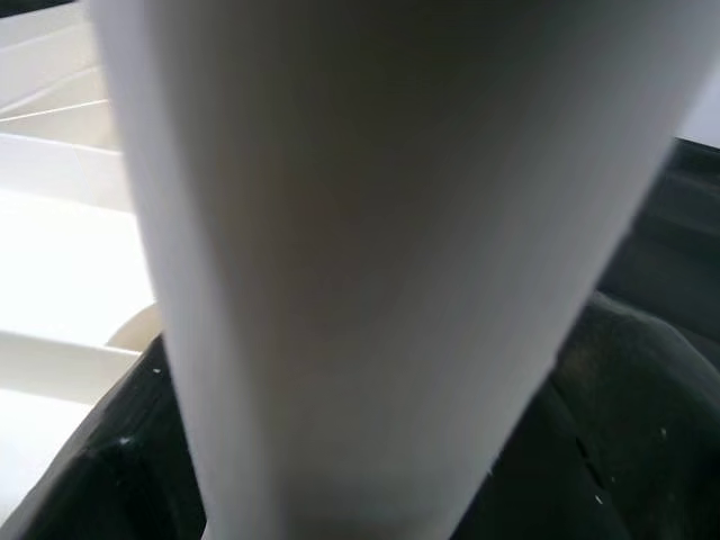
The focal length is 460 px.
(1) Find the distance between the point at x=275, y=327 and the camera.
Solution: Roughly 71 millimeters from the viewpoint.
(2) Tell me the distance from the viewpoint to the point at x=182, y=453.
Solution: The point at x=182, y=453 sits about 69 millimeters away.
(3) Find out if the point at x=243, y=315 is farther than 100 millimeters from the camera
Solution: No
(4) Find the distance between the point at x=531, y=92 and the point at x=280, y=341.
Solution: Roughly 55 millimeters.
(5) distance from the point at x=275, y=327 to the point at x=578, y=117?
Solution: I get 65 millimeters.
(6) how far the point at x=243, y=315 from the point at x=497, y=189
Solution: That's roughly 43 millimeters.
